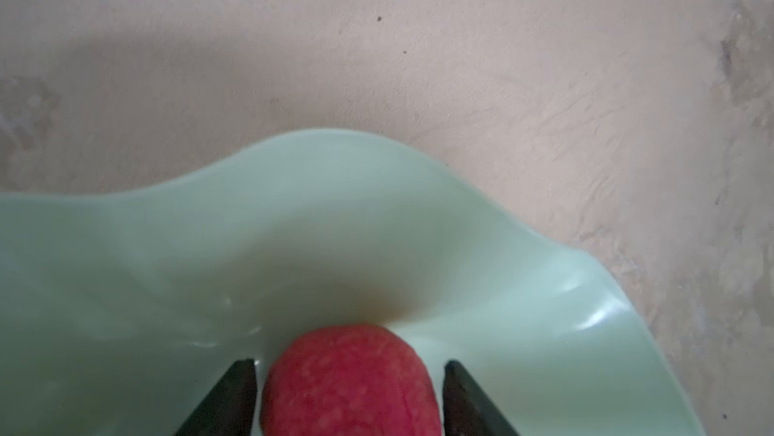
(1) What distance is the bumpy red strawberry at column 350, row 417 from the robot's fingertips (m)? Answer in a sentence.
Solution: Measured at the fingertips, my distance to the bumpy red strawberry at column 350, row 417 is 0.023 m.
